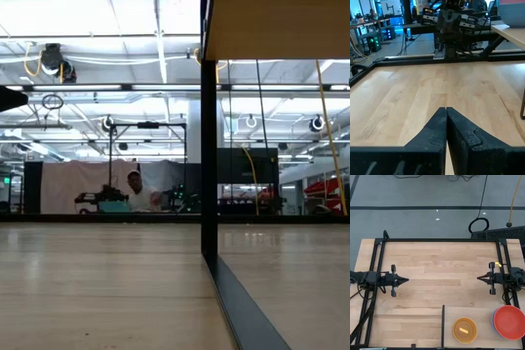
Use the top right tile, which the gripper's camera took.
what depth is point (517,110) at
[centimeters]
36.7 cm from the camera.
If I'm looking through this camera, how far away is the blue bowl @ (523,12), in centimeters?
Its depth is about 46.6 cm.
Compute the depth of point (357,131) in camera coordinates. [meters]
The depth is 0.337 m.
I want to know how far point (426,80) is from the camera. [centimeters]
Roughly 55.6 cm.
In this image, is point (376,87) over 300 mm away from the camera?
Yes.
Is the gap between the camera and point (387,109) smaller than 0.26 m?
No.
